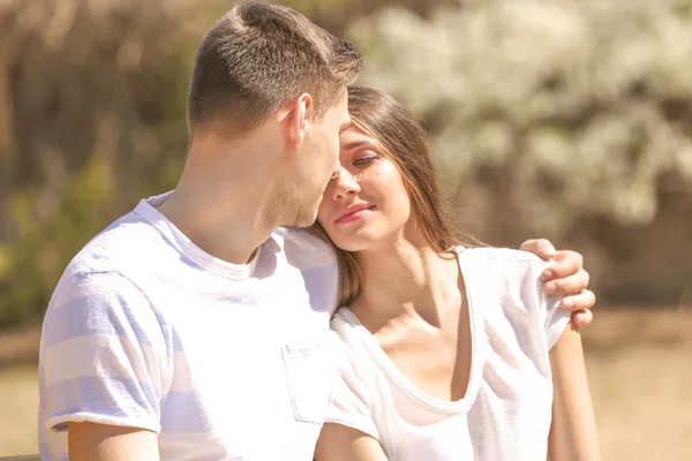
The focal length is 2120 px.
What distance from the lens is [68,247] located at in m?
20.1

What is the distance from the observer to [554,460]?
224 inches

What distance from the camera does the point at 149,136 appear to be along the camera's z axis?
21.8 meters

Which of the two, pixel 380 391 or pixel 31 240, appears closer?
pixel 380 391

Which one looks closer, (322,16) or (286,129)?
(286,129)

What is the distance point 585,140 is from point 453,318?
41.8 ft

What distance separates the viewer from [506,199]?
61.8 ft

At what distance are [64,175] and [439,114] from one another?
468cm

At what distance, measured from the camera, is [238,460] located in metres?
4.46

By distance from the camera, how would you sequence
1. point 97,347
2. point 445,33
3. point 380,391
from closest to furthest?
point 97,347 < point 380,391 < point 445,33

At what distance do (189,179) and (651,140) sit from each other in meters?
14.1

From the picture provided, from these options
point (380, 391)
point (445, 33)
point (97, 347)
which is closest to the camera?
point (97, 347)

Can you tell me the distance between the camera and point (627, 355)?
1845 centimetres

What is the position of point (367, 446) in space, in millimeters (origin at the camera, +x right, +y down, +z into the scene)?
(52, 530, 5203)

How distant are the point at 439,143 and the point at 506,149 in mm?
584

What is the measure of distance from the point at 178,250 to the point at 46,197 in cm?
1731

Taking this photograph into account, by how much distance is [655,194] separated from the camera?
758 inches

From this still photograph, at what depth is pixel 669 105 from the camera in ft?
62.3

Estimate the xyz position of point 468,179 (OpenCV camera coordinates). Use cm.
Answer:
(108, -45, 1866)

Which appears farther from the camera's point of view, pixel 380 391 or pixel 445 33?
pixel 445 33

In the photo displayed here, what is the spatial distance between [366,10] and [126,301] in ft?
59.1

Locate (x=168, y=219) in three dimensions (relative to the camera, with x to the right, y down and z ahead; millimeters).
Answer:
(-385, -24, 4613)

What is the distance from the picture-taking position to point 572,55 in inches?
747
